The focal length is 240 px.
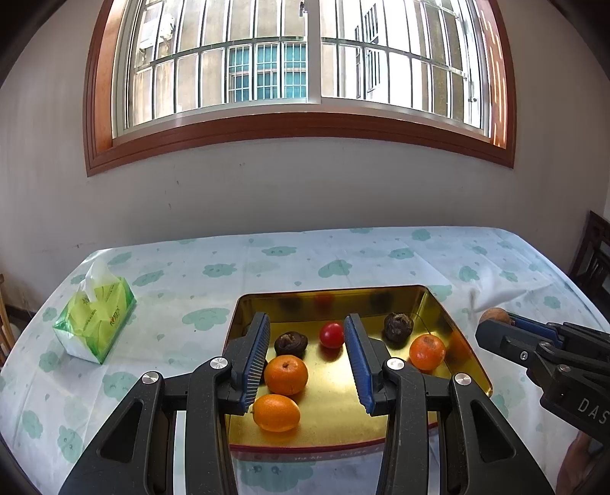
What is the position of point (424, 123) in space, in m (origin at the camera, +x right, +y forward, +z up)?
(0.381, 0.597, 0.437)

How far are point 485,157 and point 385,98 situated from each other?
1.368 ft

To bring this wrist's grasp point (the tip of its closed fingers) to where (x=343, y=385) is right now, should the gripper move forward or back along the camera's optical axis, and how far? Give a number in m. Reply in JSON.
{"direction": "forward", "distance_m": 0.079}

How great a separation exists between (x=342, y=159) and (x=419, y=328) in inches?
18.50

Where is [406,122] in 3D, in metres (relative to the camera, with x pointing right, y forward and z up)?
(0.275, 0.526, 0.373)

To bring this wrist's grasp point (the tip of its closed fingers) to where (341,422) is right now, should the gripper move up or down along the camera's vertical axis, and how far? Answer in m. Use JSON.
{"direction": "down", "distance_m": 0.114}

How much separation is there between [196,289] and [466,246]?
23.43 inches

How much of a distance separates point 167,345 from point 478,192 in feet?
3.09

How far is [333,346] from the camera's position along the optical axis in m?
0.24

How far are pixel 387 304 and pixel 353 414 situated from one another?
0.15 m

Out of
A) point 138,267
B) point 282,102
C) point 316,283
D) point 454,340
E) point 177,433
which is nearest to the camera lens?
point 177,433

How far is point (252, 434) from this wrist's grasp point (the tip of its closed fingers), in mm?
133

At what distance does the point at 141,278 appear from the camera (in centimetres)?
36.8

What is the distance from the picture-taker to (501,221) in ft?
2.31

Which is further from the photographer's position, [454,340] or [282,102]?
[282,102]

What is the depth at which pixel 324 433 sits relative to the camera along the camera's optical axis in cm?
16.3

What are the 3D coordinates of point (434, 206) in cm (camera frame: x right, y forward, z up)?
(40.6, 65.7, 16.4)

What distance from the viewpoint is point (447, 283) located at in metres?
0.35

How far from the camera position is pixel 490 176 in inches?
24.30

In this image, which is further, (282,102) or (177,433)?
(282,102)

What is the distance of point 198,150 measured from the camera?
20.78 inches

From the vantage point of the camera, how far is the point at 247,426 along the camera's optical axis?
167mm

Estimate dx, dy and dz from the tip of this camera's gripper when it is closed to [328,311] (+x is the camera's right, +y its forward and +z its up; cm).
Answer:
(2.7, 15.4, -3.1)

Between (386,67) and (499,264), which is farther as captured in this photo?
(386,67)

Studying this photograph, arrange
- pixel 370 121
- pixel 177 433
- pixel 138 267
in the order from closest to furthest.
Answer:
pixel 177 433, pixel 138 267, pixel 370 121

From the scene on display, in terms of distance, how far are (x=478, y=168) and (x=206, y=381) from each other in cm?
89.4

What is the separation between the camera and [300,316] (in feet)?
0.94
